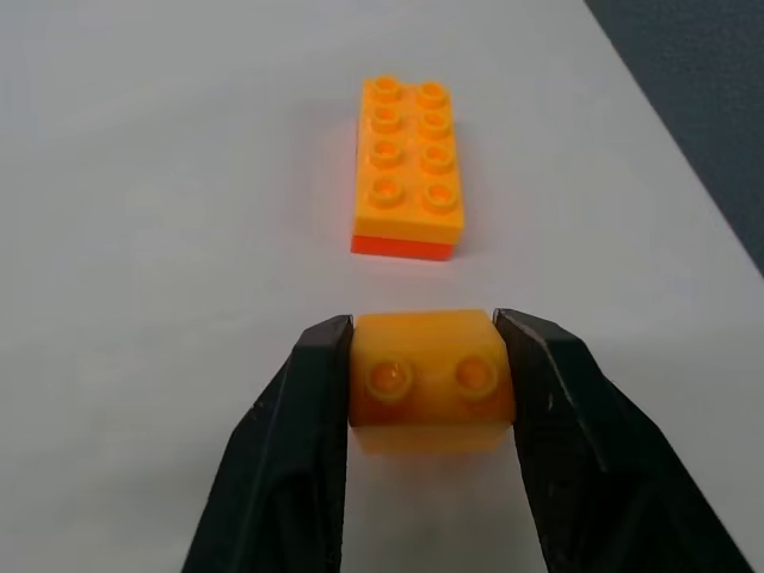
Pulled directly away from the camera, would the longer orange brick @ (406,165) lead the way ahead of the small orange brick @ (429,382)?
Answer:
Yes
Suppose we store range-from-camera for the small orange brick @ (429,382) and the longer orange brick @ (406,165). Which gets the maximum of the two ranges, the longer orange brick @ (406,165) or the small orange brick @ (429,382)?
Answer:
The longer orange brick
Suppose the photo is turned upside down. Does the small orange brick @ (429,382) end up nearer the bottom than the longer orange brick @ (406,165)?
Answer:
No
